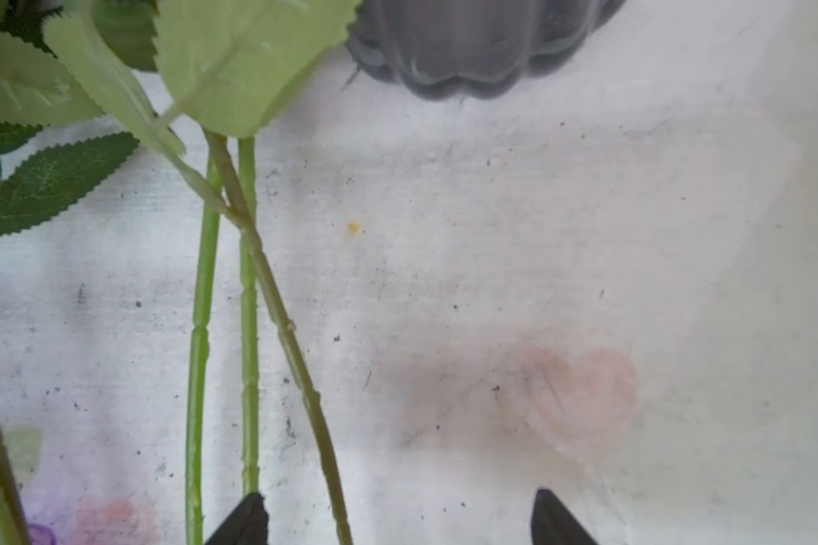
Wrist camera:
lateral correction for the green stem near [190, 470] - Left.
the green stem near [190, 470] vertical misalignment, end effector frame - Down: 3.7 centimetres.
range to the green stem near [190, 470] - 14.8 centimetres.
